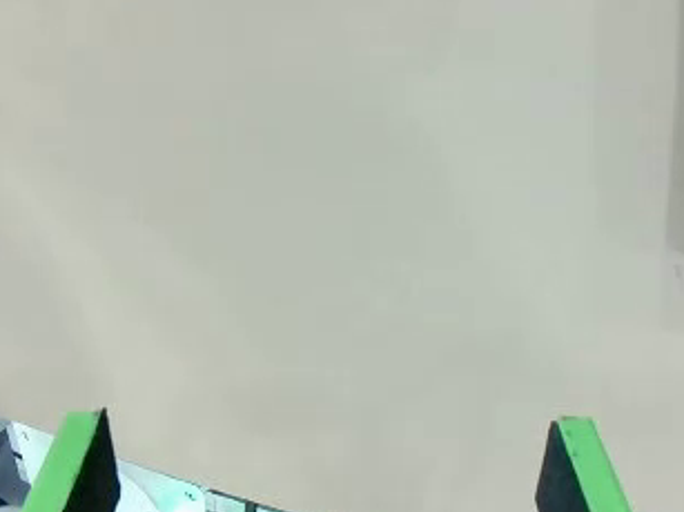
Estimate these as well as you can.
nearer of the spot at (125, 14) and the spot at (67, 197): the spot at (125, 14)
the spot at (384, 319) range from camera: 373 millimetres
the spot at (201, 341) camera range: 427 millimetres
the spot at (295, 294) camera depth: 388 millimetres
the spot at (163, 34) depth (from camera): 362 millimetres
